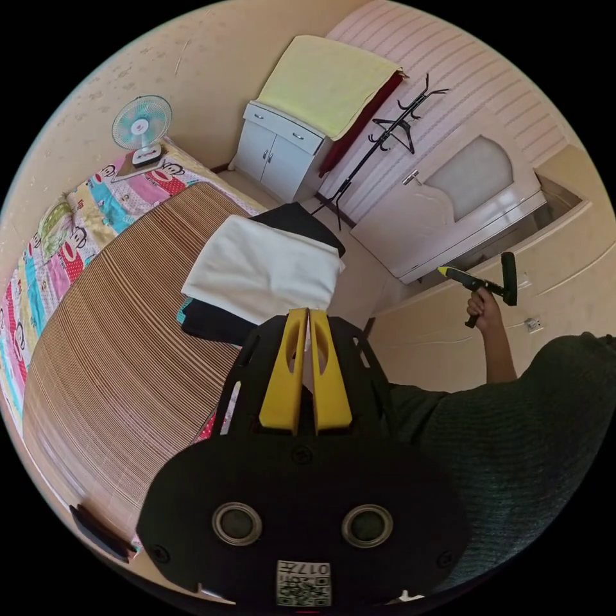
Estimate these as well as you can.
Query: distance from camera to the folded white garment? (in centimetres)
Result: 38 cm
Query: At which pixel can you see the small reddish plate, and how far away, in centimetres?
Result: I can't answer that: there isn't a small reddish plate in the photo.
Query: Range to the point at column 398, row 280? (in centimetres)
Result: 211 cm
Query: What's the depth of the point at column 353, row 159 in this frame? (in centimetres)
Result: 136 cm
